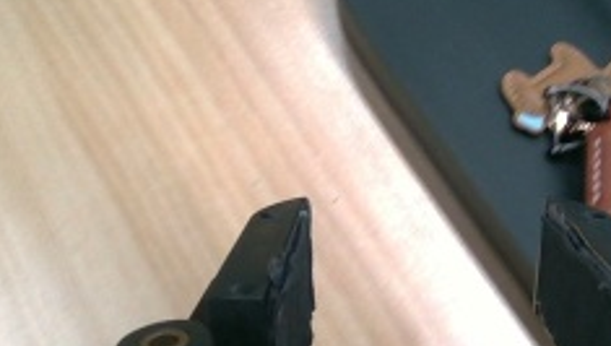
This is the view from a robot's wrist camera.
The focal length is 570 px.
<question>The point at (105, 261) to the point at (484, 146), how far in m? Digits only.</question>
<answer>0.149</answer>
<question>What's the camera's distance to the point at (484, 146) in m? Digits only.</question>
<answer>0.211</answer>
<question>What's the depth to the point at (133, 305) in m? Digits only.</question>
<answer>0.211</answer>
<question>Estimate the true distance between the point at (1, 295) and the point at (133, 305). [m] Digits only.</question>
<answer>0.050</answer>
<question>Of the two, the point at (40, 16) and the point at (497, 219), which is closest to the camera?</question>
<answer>point at (497, 219)</answer>
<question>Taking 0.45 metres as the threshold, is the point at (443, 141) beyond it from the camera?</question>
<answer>no</answer>
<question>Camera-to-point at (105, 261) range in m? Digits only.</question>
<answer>0.218</answer>
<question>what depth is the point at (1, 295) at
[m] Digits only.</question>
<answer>0.219</answer>
